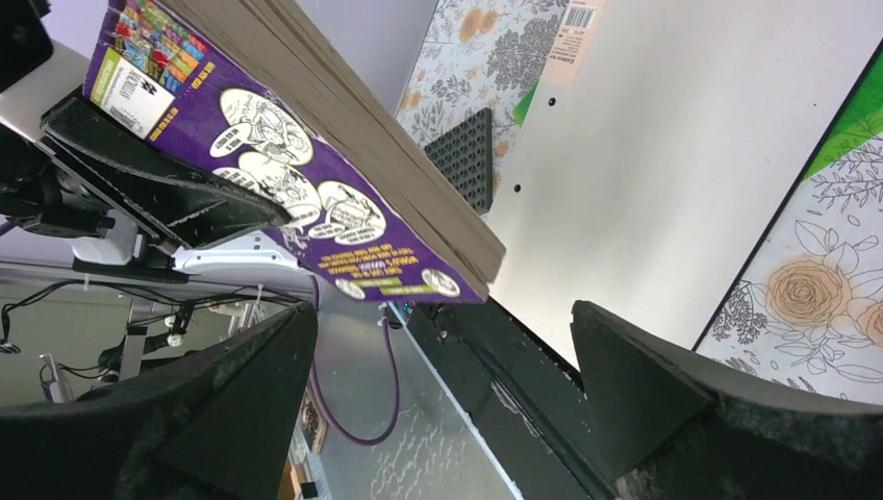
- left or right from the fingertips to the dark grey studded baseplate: Right
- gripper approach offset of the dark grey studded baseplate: 378 millimetres
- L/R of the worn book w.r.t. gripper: Left
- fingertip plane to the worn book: 78 millimetres
